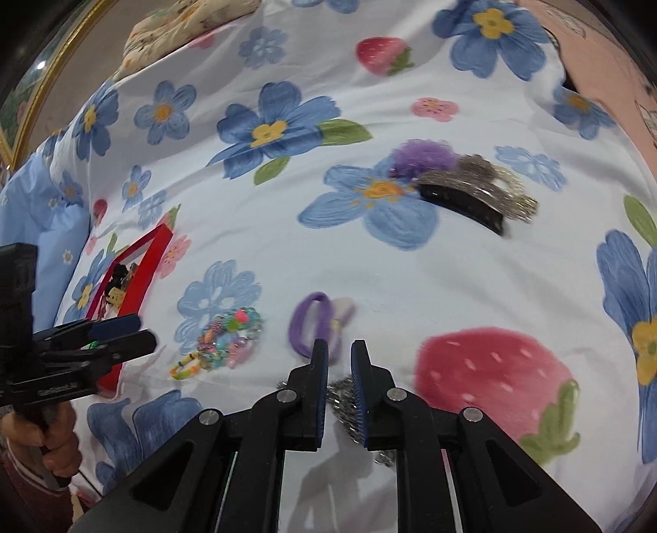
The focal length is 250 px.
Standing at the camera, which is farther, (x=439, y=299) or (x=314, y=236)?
(x=314, y=236)

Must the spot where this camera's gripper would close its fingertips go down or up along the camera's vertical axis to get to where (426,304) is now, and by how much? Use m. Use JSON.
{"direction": "up", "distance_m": 0.021}

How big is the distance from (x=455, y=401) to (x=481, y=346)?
0.127 ft

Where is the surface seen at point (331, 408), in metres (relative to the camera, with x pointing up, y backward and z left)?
(-0.078, -0.142, 0.001)

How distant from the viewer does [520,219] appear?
17.8 cm

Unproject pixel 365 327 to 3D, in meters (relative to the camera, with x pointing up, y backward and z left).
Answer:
(-0.031, -0.167, -0.021)

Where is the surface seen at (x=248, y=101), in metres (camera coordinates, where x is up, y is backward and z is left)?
(0.380, -0.413, 0.179)

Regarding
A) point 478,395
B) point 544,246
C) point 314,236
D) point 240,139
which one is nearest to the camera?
point 478,395

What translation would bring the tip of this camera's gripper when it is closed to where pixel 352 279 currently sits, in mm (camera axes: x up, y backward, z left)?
(38, -62, -14)

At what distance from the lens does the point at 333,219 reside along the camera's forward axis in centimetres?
24.0

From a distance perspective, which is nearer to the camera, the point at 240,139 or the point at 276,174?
the point at 276,174

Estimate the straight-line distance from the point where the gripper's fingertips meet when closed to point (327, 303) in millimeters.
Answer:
50

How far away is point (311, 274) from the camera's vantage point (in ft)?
0.682

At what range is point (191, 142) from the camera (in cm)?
44.9

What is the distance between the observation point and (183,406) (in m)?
0.150

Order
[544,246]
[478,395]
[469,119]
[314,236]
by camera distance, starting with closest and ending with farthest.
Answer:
[478,395]
[544,246]
[314,236]
[469,119]

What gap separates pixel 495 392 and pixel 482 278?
82mm

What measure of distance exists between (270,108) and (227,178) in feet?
0.636

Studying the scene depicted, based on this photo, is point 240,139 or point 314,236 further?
point 240,139

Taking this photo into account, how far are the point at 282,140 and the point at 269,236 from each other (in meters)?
0.218

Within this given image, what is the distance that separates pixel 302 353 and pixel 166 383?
0.473 feet

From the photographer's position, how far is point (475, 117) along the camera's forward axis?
0.299 meters

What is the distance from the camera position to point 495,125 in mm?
279

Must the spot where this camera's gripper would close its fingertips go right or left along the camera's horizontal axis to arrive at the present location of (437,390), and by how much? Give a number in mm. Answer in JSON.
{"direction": "right", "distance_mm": 56}

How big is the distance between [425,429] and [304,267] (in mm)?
171

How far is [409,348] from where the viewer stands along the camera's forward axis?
14.7 cm

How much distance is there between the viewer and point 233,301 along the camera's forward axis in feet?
0.726
